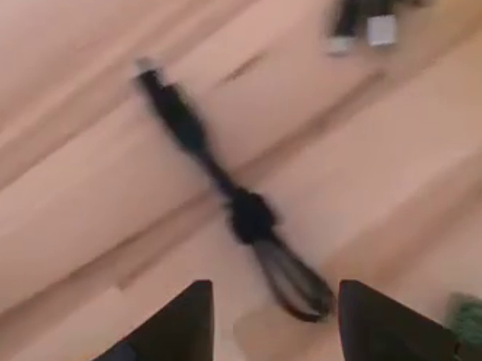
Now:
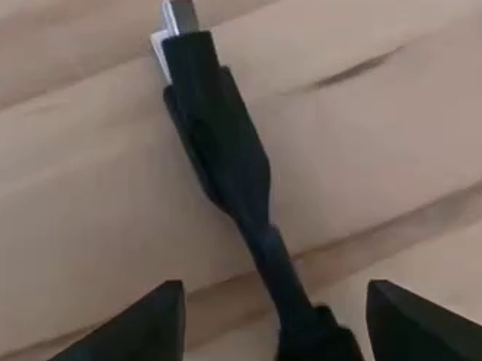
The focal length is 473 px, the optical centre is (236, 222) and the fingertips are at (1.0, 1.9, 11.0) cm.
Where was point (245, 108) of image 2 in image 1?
[193, 101]
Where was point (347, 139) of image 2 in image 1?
[252, 100]
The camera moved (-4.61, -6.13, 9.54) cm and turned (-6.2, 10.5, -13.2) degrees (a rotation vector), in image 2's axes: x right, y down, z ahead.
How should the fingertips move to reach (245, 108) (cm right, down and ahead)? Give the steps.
In image 1: (193, 101)
Lens distortion: small
With the camera's turn undone = (193, 101) rotated by (6.2, -10.5, 13.2) degrees = (138, 23)
Parallax in x = 138 - 245 = -107 px
Pixels from centre = 138 - 236 = -98 px
Depth = (focal length * move right - pixels from centre * move ahead) / parallax = (473 * (-4.61) - (-98) * 9.54) / (-107) = (-2180.53 - (-934.92)) / (-107) = -1245.61 / (-107) = 11.6 cm
Right of the camera = (x - centre x) * depth / focal length = (245 - 236) * 11.6 / 473 = 0.2 cm
Down from the camera = (y - centre y) * depth / focal length = (108 - 222) * 11.6 / 473 = -2.8 cm
Offset = (right, down, depth) - fingertips = (0.2, -2.8, 11.6) - (1.0, 1.9, 11.0) = (-0.8, -4.7, 0.6) cm
Between the fingers? no
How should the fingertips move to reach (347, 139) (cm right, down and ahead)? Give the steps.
In image 1: (252, 100)
Lens distortion: small
With the camera's turn undone = (252, 100) rotated by (6.2, -10.5, 13.2) degrees = (199, 40)
Parallax in x = 199 - 347 = -148 px
Pixels from centre = 199 - 236 = -37 px
Depth = (focal length * move right - pixels from centre * move ahead) / parallax = (473 * (-4.61) - (-37) * 9.54) / (-148) = (-2180.53 - (-352.98)) / (-148) = -1827.55 / (-148) = 12.3 cm
Right of the camera = (x - centre x) * depth / focal length = (347 - 236) * 12.3 / 473 = 2.9 cm
Down from the camera = (y - centre y) * depth / focal length = (139 - 222) * 12.3 / 473 = -2.2 cm
Offset = (right, down, depth) - fingertips = (2.9, -2.2, 12.3) - (1.0, 1.9, 11.0) = (1.9, -4.1, 1.3) cm
Between the fingers? no
